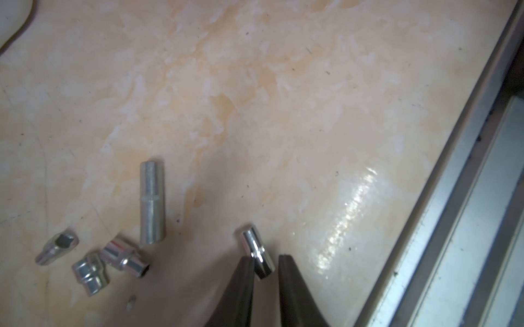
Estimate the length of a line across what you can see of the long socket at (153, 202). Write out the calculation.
Real size ≈ 1.4 cm
Edge pixels: (140, 202), (164, 202)
Apparent size = 164 - 140 = 24 px
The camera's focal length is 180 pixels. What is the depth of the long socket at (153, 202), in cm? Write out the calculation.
Depth = focal length * real size / apparent size = 180 * 1.4 / 24 = 10.5 cm
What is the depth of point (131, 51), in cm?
14.6
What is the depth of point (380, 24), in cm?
14.6
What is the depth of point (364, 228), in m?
0.112
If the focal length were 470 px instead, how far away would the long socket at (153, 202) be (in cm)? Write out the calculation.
Depth = focal length * real size / apparent size = 470 * 1.4 / 24 = 27.4 cm
